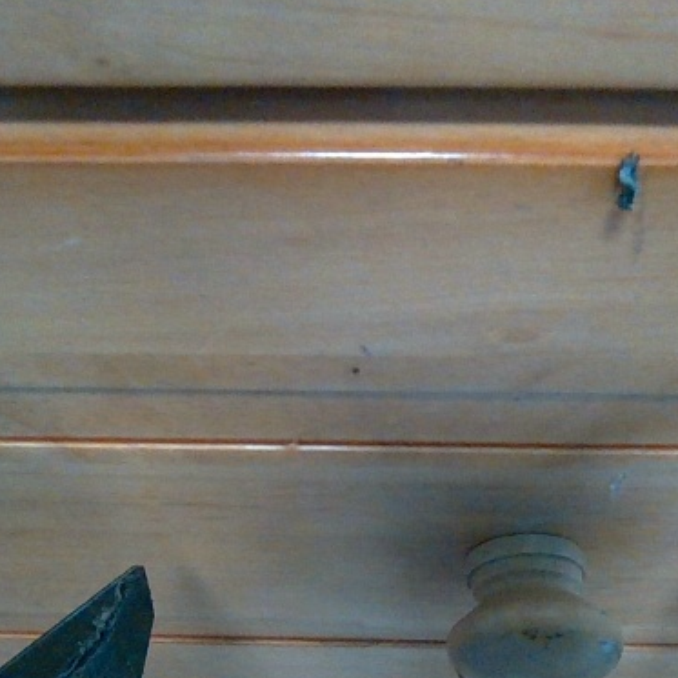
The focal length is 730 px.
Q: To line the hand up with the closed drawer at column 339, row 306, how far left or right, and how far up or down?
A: left by 1.1 cm, up by 4.5 cm
